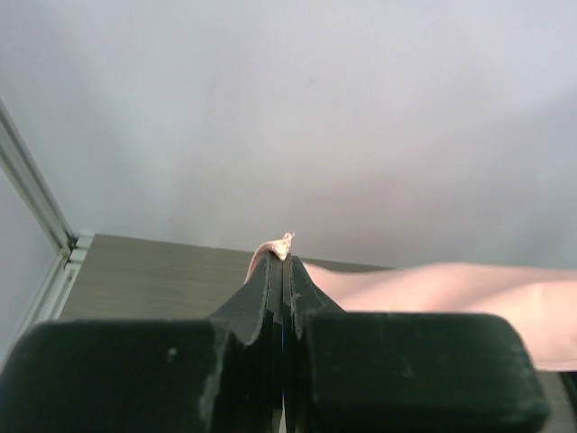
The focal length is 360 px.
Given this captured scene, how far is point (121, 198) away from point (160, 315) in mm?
206

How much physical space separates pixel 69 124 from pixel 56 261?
0.305m

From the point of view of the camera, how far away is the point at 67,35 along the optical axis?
0.372 m

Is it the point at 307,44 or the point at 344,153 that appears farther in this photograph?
the point at 344,153

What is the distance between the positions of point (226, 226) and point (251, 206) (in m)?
0.077

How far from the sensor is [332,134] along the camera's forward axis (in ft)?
1.530

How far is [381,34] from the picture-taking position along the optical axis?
36.3 centimetres

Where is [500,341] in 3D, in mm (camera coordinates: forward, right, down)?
(33, 20, 12)

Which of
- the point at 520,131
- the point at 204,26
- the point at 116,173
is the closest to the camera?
the point at 204,26

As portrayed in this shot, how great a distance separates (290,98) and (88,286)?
0.471 metres

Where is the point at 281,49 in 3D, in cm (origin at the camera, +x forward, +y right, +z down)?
(37.8, -0.8, -18.2)

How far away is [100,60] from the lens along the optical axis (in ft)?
1.291

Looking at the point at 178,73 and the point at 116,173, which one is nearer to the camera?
the point at 178,73

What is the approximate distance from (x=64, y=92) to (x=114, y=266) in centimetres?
32.1

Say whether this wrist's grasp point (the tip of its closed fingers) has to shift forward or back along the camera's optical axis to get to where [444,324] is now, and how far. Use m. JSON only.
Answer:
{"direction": "back", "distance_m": 0.115}

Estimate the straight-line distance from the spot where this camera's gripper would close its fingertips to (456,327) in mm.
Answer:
118

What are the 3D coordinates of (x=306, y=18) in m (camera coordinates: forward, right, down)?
(0.353, 0.017, -0.201)

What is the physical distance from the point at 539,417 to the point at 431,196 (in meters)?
0.567

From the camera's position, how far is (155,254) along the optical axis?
2.175 ft

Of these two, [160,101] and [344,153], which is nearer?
[160,101]

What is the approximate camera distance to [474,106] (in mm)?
428

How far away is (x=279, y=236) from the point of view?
0.656 m

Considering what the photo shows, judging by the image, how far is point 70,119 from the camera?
0.460 meters

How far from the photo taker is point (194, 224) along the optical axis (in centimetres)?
63.4

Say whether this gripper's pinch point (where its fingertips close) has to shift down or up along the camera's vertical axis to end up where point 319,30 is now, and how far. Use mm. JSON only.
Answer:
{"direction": "up", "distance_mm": 212}

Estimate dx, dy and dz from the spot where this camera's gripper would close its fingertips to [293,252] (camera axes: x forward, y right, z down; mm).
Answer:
(547, 11, 48)

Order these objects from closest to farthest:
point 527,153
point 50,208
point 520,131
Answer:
point 520,131 < point 527,153 < point 50,208
